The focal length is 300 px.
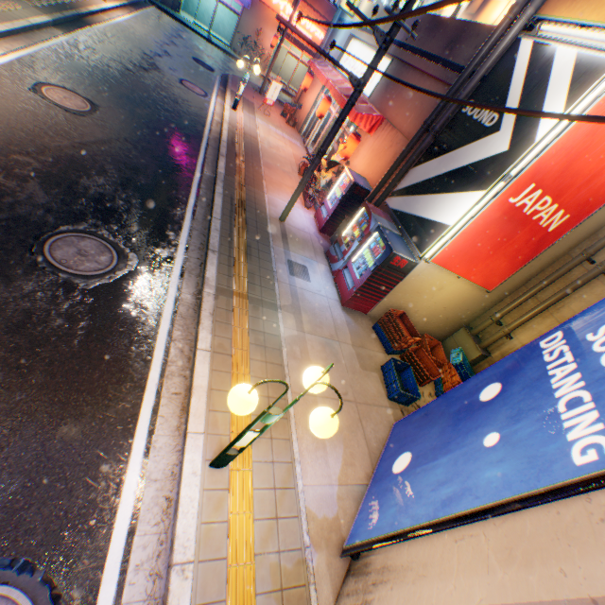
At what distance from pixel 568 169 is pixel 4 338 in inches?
390

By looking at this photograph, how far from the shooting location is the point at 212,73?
18.3 m

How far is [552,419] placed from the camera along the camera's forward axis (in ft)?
9.79

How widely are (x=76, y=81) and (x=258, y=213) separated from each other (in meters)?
6.74

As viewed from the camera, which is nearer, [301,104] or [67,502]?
[67,502]

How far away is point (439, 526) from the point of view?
122 inches

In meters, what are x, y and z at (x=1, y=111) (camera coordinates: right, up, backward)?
(-6.59, 4.19, -6.62)

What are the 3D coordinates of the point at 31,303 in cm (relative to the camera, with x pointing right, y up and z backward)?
(-390, -2, -435)

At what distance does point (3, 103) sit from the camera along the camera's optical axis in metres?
6.81

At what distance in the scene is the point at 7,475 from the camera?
10.3ft

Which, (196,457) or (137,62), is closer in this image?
(196,457)

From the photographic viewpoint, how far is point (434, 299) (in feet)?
28.0

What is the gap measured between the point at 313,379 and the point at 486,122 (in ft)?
23.3

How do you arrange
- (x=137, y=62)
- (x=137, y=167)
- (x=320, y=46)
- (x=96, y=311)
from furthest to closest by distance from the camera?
(x=320, y=46) → (x=137, y=62) → (x=137, y=167) → (x=96, y=311)

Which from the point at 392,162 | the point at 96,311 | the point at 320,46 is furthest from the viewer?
the point at 320,46

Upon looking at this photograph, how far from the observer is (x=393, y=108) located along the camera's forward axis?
1082 cm

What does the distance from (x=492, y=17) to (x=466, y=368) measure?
1031cm

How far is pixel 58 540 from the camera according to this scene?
3027mm

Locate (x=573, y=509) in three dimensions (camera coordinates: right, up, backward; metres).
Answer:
(2.16, -1.65, -2.41)

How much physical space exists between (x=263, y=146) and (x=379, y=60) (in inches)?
305

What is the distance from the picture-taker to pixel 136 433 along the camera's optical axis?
13.1 feet

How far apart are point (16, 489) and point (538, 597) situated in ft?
15.4
